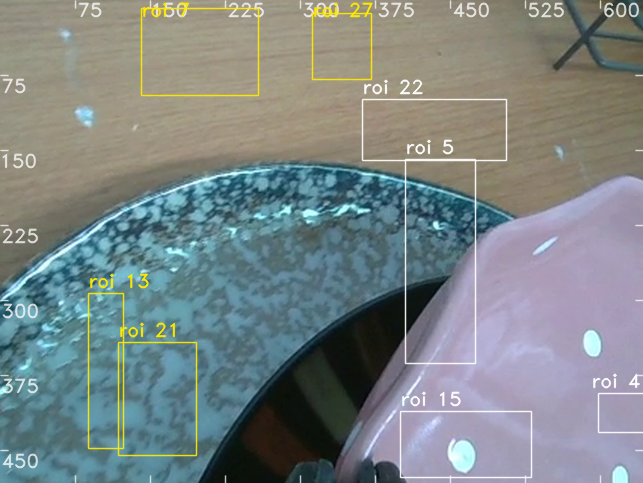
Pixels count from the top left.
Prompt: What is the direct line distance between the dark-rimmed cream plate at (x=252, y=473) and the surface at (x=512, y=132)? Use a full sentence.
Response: The vector from the dark-rimmed cream plate at (x=252, y=473) to the surface at (x=512, y=132) has a length of 20.1 centimeters.

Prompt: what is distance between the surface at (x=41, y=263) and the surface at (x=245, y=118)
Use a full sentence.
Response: The distance separating the surface at (x=41, y=263) and the surface at (x=245, y=118) is roughly 9.9 centimeters.

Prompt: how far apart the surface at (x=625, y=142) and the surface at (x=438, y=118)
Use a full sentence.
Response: The segment joining the surface at (x=625, y=142) and the surface at (x=438, y=118) has a length of 11.1 centimeters.

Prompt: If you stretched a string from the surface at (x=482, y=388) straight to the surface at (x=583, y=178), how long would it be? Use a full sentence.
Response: A string stretched from the surface at (x=482, y=388) to the surface at (x=583, y=178) would measure 18.5 centimeters.

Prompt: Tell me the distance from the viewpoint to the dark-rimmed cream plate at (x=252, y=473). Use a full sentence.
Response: Seen from the camera, the dark-rimmed cream plate at (x=252, y=473) lies at a depth of 14.2 centimeters.

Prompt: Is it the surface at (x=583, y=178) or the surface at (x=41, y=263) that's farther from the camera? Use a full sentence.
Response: When the surface at (x=583, y=178) and the surface at (x=41, y=263) are compared by camera distance, the farther is the surface at (x=583, y=178).

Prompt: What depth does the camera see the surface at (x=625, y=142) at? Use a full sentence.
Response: The surface at (x=625, y=142) is at a depth of 30.1 centimeters.

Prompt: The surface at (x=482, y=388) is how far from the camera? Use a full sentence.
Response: The depth of the surface at (x=482, y=388) is 12.7 centimeters.

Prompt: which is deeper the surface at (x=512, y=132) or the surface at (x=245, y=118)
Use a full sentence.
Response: As for the surface at (x=512, y=132) and the surface at (x=245, y=118), the farther away is the surface at (x=512, y=132).

